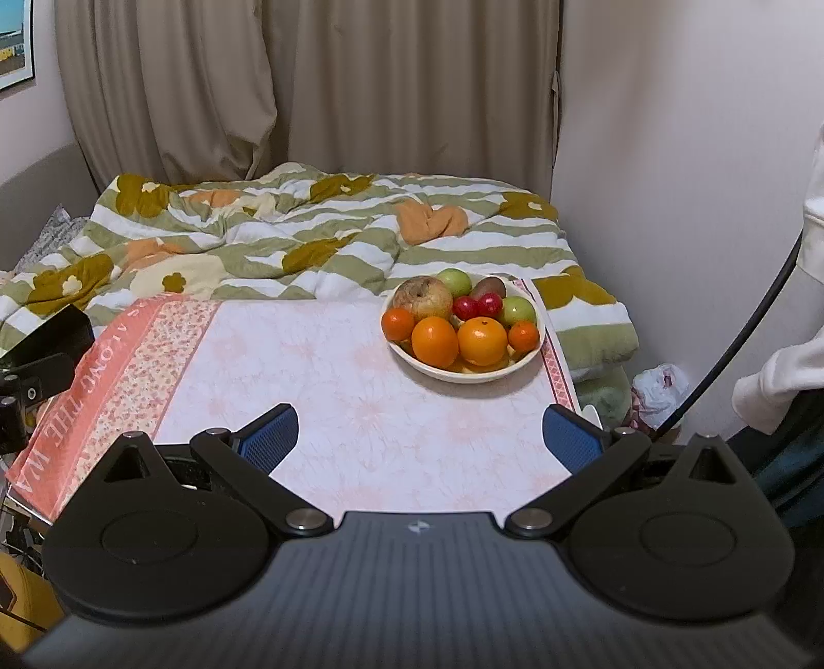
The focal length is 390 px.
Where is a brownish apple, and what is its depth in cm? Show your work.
Location: (424, 299)
Opposite edges: (392, 298), (452, 298)
Size in pixels = 452 - 392 = 60 px
Physical size ~ 7.1 cm
Distance from the camera = focal length * physical size / size in pixels = 390 * 7.1 / 60 = 46.1 cm
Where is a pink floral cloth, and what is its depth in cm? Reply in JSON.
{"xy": [320, 391], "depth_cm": 41.6}
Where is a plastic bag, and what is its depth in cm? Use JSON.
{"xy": [659, 386], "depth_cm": 74.2}
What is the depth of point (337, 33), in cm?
114.7
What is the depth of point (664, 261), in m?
0.791
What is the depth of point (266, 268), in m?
0.911
